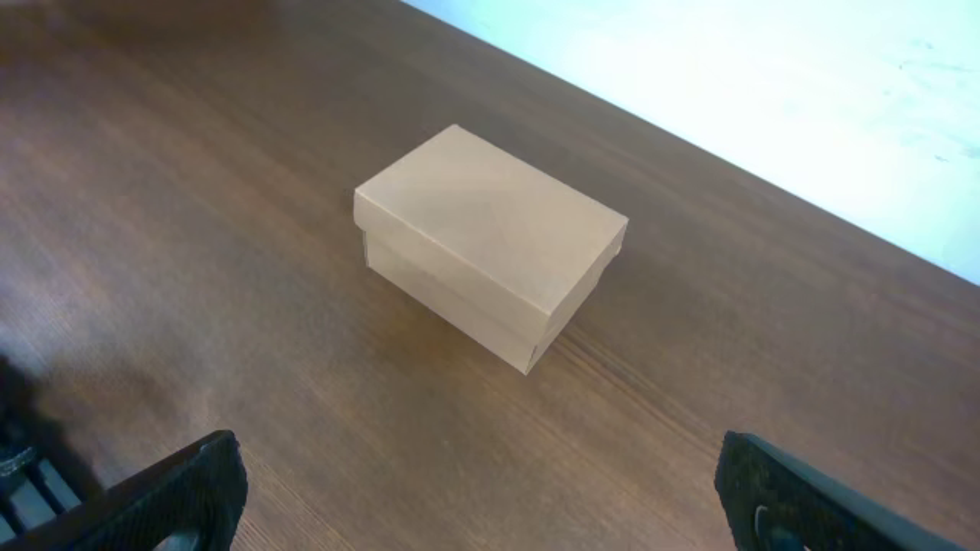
Question: Does the box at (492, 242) lie closer than 210 millimetres to the tips of the claw?
(a) No
(b) Yes
Answer: (a)

